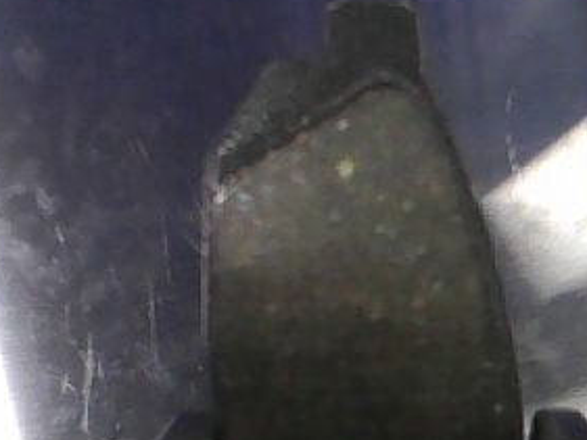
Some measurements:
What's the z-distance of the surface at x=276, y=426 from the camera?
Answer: about 11 cm
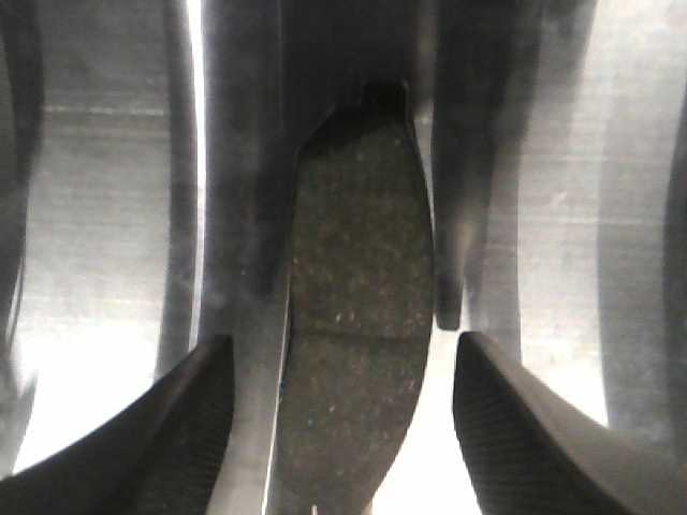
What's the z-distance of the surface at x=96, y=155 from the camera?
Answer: about 15 cm
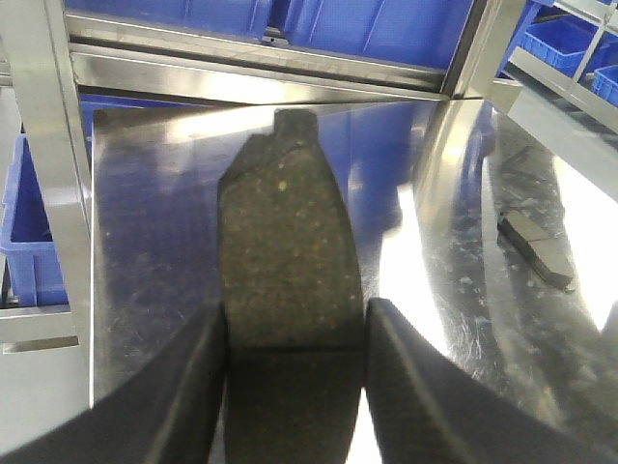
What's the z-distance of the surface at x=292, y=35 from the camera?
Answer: about 74 cm
